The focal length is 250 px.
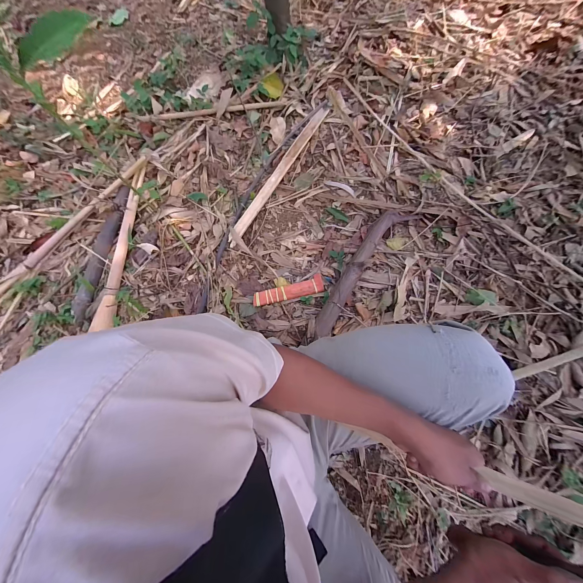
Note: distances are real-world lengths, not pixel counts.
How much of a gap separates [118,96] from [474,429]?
1824 mm

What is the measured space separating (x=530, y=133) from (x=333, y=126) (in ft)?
2.622

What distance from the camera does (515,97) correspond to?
1082 millimetres

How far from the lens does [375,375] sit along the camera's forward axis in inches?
14.85

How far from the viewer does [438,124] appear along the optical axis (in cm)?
105.9

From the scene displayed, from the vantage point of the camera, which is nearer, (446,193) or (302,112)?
(446,193)

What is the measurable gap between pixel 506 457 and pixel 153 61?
1.994 m

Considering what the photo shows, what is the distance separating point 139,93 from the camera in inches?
42.80

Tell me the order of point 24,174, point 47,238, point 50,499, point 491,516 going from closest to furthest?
point 50,499, point 491,516, point 47,238, point 24,174

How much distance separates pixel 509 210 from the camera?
2.931 feet

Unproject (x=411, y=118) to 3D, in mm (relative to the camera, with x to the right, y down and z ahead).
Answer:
(511, -732, 1050)

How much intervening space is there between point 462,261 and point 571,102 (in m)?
0.947

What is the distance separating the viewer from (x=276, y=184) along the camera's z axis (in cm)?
92.9

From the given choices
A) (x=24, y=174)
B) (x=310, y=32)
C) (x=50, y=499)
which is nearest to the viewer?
(x=50, y=499)

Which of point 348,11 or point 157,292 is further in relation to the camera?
point 348,11

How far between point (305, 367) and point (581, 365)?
3.141 ft

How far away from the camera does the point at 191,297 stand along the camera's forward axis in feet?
2.686

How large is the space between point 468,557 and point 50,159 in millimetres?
1633

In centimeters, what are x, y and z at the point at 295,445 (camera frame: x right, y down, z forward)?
(0.5, 21.2, 34.1)

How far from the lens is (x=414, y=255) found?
0.813 metres

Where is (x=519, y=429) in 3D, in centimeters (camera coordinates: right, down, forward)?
(63.3, 38.3, 68.9)

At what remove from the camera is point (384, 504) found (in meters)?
0.626

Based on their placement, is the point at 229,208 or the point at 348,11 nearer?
the point at 229,208
